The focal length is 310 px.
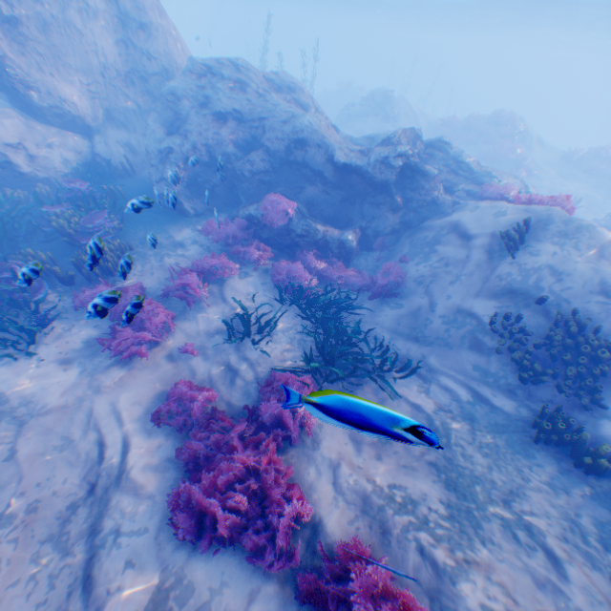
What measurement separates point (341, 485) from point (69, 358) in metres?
6.63

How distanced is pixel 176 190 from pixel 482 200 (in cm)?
1132

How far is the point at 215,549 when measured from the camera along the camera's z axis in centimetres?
430

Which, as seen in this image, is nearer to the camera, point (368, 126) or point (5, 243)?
point (5, 243)

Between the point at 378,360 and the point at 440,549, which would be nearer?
the point at 440,549

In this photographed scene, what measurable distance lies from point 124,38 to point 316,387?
1699cm

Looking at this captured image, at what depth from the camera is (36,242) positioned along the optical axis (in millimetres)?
9352

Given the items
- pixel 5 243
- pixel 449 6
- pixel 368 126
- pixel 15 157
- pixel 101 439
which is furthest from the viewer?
pixel 449 6

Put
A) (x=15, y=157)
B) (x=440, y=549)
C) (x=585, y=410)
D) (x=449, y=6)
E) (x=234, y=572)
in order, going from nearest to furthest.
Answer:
(x=234, y=572) < (x=440, y=549) < (x=585, y=410) < (x=15, y=157) < (x=449, y=6)

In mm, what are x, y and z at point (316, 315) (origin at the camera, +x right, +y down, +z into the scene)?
(329, 300, 9148)

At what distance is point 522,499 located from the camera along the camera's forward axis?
5.15 metres

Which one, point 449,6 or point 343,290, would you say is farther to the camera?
point 449,6

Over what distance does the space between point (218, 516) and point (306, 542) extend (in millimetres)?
1329

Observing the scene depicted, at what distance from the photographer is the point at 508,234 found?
26.8 feet

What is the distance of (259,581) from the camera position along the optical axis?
157 inches

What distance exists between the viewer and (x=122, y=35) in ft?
43.5

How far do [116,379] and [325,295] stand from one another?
576 centimetres

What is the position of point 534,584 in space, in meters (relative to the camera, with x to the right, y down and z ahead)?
(3.03, 3.70, 4.05)

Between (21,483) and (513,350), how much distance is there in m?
10.2

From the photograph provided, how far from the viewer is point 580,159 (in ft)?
80.1

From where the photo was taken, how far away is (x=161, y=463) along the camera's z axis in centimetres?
551

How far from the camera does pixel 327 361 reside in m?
7.02

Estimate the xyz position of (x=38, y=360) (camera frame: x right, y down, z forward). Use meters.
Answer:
(-6.11, 1.26, 6.99)
